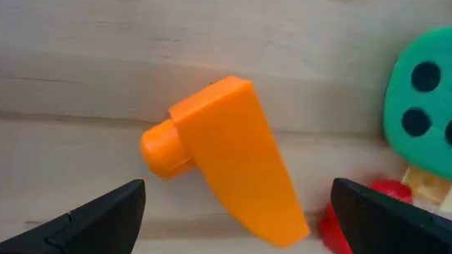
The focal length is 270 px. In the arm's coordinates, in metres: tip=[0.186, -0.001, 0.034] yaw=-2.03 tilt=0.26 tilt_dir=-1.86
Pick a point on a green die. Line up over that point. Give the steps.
Green die: at (432, 94)
Where the gripper would land: (230, 174)
Offset right in the image ≈ 0.114 m
Offset up in the image ≈ 0.032 m
Image right, in the arm's axes = (cos(yaw), sin(yaw)) = (cos(-2.03), sin(-2.03)) = (-0.443, -0.896)
Image up, in the arm's axes = (-sin(yaw), cos(yaw)) = (0.896, -0.443)
Move = offset right × image right + offset up × image up = 0.114 × (-0.443, -0.896) + 0.032 × (0.896, -0.443) = (-0.022, -0.116) m
Target = tip + move = (0.186, -0.001) + (-0.022, -0.116) = (0.164, -0.117) m
Distance to move = √((-0.022)² + (-0.116)²) = 0.118 m
Lined up already (within 0.02 m)? 0.118 ≥ 0.02, so no
